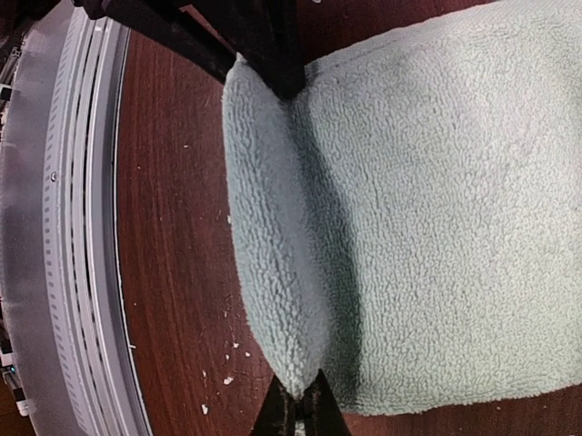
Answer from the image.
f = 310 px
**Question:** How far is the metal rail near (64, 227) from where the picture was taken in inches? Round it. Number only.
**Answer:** 9

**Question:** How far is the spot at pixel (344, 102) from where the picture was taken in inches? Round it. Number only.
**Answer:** 4

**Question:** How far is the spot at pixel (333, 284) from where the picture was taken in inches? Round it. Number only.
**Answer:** 4

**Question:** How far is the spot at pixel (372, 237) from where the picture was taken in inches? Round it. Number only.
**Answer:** 4

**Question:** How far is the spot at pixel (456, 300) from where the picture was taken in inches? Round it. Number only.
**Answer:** 3

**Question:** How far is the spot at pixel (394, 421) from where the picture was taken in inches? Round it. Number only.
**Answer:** 4

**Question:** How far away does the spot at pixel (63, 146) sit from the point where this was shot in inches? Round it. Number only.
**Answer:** 9

